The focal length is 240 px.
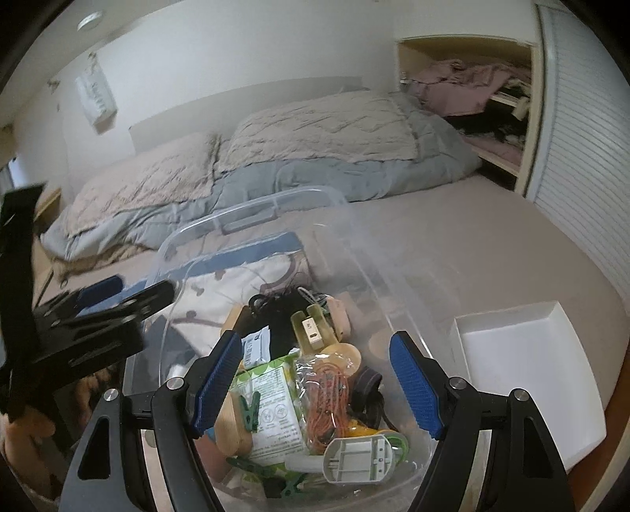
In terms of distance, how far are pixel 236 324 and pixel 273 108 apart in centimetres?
83.3

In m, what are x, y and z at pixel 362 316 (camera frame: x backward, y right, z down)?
(-0.416, 0.079, 0.079)

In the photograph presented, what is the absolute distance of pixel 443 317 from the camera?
39.8cm

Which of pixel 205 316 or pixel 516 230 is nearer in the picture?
pixel 205 316

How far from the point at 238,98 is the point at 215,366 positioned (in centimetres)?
115.8

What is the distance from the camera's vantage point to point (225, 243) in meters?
0.631

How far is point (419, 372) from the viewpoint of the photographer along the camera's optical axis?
0.279ft

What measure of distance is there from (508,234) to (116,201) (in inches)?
48.72

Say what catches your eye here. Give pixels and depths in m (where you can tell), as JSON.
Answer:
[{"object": "clear plastic bin", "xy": [252, 209]}, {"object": "green-and-white packet", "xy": [276, 402], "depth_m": 0.256}, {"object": "white tray", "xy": [524, 378]}]

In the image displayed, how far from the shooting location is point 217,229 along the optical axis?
1.112 feet

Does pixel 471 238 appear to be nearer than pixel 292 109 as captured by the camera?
Yes

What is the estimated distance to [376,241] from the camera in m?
0.577

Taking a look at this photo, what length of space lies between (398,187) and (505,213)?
371 millimetres

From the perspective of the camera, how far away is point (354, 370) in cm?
27.4

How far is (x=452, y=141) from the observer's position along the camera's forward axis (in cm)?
72.3

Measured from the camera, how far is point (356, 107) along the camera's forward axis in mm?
745

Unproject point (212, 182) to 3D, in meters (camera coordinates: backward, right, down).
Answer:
(-0.677, -0.328, -0.278)

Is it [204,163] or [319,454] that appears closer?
[319,454]
